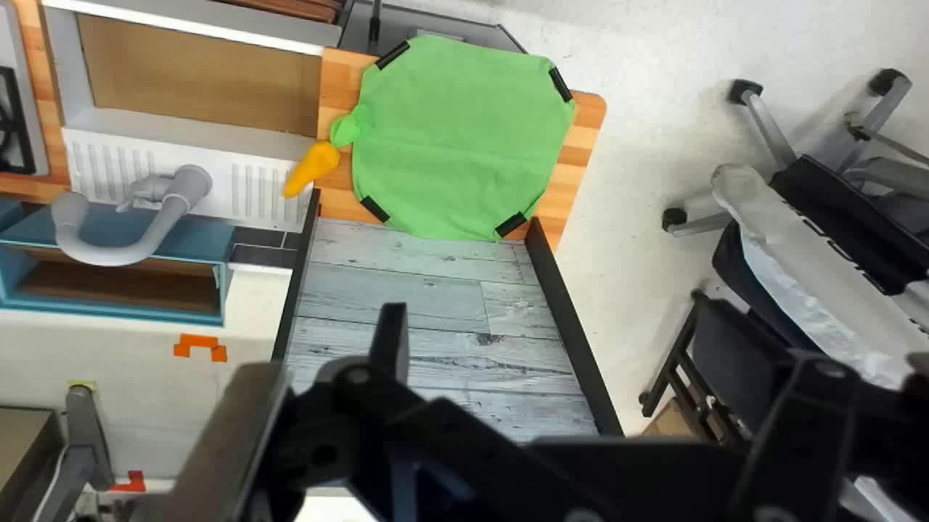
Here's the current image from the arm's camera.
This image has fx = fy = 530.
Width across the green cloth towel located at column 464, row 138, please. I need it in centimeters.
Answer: Around 29.9 cm, I'd say.
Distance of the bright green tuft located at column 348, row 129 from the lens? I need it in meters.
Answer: Its depth is about 0.738 m.
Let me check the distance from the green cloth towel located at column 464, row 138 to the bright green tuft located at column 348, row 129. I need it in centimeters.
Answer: It comes to 16.3 cm.
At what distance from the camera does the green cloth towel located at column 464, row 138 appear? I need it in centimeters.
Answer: I'd estimate 76.0 cm.
